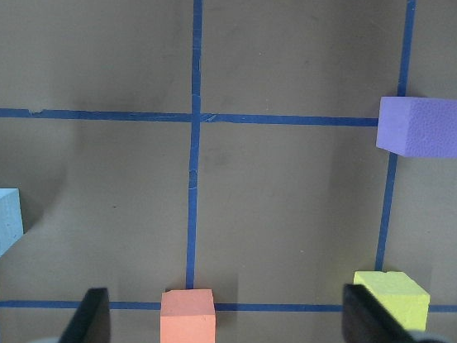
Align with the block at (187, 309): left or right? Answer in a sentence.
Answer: Relative to the gripper, the block at (187, 309) is on the left.
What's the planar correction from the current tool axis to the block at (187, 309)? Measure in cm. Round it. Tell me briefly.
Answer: Go 2 centimetres left and 15 centimetres down.
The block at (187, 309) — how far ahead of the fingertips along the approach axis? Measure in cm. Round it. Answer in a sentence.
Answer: Moving straight along its axis, the tool tip reaches the level of the block at (187, 309) after 26 centimetres.
